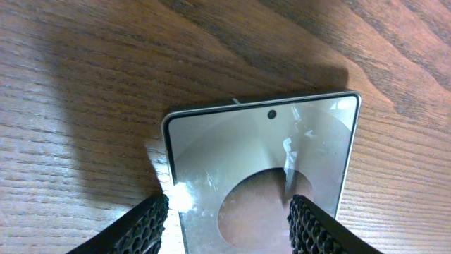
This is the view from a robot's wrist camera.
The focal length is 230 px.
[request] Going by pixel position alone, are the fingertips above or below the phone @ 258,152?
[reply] below
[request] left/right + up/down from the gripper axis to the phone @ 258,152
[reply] 0.013m to the right; 0.024m up
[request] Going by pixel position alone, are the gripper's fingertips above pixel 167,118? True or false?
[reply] false
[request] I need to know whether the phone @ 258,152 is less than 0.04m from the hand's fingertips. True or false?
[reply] true
